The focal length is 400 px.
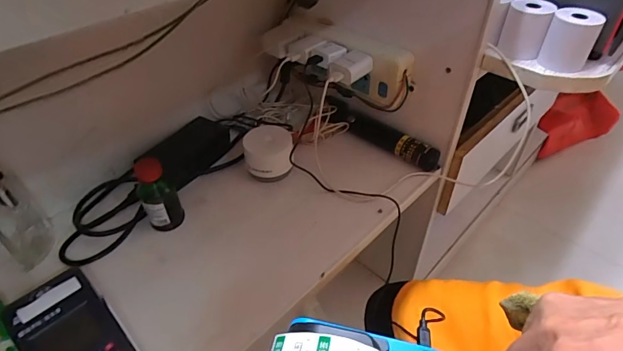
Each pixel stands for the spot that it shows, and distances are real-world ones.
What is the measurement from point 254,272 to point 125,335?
5.92 inches

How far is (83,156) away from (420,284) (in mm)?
472

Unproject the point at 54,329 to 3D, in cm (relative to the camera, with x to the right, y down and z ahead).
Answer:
(-24.3, 14.5, 37.3)

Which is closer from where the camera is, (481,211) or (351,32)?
(351,32)

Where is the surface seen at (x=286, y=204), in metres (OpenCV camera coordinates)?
(-0.034, 0.041, 0.556)

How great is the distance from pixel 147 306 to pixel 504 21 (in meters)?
0.527

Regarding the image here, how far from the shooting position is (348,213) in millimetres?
543

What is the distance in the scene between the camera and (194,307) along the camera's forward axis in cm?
44.1

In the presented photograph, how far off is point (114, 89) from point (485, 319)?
1.713 ft

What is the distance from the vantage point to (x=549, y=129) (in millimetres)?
1237

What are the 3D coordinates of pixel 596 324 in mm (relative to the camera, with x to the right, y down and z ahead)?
(155, 81, 218)

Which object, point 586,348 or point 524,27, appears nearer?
point 586,348

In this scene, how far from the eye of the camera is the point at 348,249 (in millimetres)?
497

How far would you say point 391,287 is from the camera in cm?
54.2

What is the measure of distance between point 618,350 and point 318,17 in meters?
0.554

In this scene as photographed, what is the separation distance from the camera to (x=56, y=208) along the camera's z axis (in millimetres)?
533

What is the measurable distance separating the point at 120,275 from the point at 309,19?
1.505 ft

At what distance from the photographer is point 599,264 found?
1057 mm

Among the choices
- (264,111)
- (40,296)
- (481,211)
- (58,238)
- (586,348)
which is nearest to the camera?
(586,348)

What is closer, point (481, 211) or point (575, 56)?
point (575, 56)

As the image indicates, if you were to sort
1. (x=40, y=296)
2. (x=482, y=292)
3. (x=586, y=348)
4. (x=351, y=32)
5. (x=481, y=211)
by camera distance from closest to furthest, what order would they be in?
1. (x=586, y=348)
2. (x=40, y=296)
3. (x=482, y=292)
4. (x=351, y=32)
5. (x=481, y=211)

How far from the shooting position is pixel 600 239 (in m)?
1.104

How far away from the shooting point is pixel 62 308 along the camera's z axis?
38.8 cm
